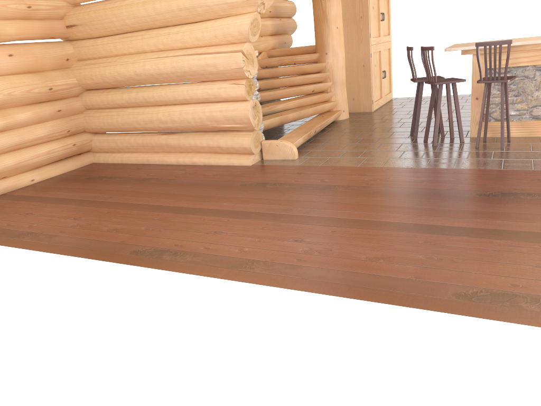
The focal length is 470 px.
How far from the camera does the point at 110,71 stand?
7.05 metres

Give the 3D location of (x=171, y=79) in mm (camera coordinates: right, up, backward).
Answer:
(-1409, 1772, -6702)

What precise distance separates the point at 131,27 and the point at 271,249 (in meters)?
4.69

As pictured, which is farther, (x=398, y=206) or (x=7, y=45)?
(x=7, y=45)

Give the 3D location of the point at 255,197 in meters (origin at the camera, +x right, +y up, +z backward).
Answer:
(-0.17, 0.06, -5.18)

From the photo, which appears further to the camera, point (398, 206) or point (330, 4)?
point (330, 4)

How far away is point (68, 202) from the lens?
5781mm

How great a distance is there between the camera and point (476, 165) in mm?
5432

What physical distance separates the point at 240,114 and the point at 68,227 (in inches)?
105

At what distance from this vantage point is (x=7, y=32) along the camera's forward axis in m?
6.50

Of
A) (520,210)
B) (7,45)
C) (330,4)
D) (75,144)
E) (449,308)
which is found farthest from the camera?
(330,4)

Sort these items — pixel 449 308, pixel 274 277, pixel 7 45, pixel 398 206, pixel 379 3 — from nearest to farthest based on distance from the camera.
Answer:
pixel 449 308
pixel 274 277
pixel 398 206
pixel 7 45
pixel 379 3

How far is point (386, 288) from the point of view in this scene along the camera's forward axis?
307 centimetres

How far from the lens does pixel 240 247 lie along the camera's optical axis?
12.9 ft

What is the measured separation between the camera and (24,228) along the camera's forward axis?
16.5 feet

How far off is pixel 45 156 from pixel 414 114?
564cm

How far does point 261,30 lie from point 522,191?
20.0 ft

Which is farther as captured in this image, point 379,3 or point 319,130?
point 379,3

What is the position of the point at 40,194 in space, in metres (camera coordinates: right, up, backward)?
(-3.08, 0.11, -6.29)

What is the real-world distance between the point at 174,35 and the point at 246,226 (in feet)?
11.7

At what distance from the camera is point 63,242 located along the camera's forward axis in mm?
4495

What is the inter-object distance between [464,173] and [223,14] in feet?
12.0

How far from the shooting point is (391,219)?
416 centimetres
